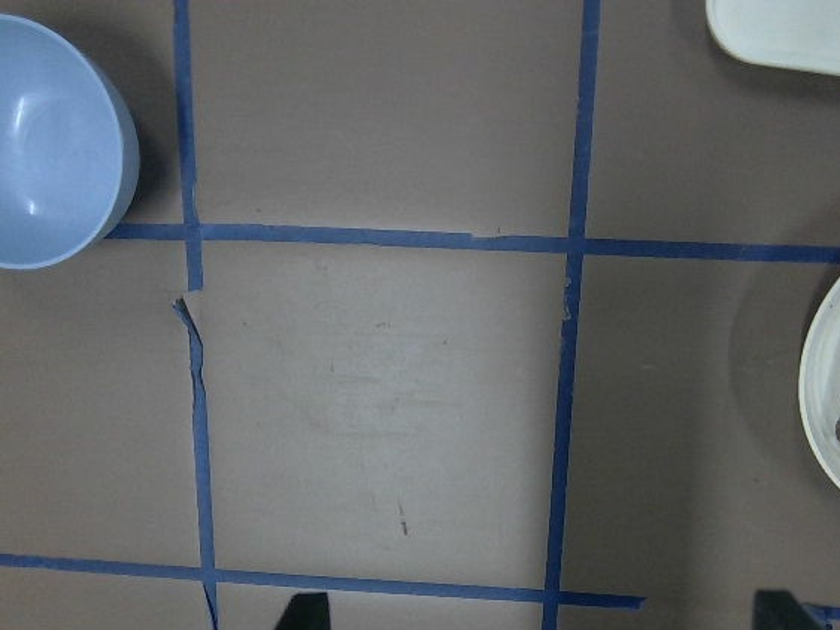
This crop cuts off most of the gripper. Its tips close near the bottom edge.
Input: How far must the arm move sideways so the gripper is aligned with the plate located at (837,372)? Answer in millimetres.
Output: Close to 205 millimetres right.
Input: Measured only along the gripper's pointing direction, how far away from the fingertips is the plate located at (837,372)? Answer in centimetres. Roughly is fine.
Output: 27 centimetres forward.
